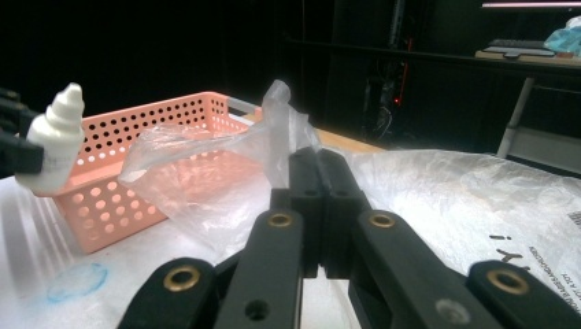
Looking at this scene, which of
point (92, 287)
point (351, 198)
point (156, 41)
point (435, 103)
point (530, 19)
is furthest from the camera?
point (435, 103)

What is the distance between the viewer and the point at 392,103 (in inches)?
77.34

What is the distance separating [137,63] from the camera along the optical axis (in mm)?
1122

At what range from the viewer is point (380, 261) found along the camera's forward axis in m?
0.061

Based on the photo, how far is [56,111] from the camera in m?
0.201

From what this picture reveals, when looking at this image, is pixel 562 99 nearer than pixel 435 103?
Yes

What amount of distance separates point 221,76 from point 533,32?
4.997 feet

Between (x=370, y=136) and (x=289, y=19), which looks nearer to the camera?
(x=289, y=19)

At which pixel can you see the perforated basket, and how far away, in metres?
[156, 114], 0.501 metres

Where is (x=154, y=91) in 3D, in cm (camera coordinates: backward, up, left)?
(-120.4, 29.7, 55.1)

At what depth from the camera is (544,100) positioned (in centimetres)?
128.0

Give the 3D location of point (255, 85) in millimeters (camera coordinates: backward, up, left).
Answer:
(-1598, 421, 184)

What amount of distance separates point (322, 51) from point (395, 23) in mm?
884

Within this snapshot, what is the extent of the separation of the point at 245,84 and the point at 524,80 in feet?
4.281

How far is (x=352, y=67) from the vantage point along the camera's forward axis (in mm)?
1637

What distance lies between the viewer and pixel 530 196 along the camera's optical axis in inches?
13.61

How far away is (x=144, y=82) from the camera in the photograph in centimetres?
116.0

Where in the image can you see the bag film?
[274,129]

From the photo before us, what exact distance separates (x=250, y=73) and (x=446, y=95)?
1.101 meters
